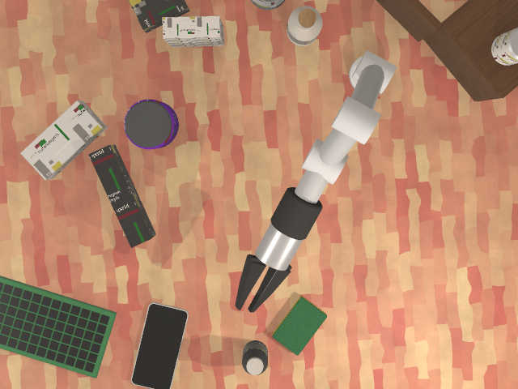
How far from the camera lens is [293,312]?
213.6 cm

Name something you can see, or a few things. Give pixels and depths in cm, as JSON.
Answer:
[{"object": "sponge", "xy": [299, 325], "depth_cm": 213.7}, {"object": "bottle", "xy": [303, 26], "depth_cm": 190.7}]

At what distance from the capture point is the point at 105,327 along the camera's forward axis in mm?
2147

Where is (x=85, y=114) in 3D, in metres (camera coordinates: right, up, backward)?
(-0.314, 0.144, -2.065)

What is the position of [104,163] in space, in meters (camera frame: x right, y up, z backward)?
(-0.278, 0.056, -2.051)

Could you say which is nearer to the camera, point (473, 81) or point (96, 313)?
point (473, 81)

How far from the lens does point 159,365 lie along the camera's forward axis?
2159mm

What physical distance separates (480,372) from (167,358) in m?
0.594

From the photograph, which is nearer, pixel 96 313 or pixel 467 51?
pixel 467 51

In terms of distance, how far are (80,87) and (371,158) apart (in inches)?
22.08

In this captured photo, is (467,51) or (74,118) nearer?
(467,51)

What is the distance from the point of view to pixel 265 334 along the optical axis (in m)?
2.164

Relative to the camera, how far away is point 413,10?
1.917 meters

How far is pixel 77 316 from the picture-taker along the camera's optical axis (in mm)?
2149

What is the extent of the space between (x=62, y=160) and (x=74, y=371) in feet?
1.332

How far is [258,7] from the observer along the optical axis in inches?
83.84

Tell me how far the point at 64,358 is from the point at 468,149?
85.5 centimetres

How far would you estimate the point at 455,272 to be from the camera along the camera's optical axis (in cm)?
215.6
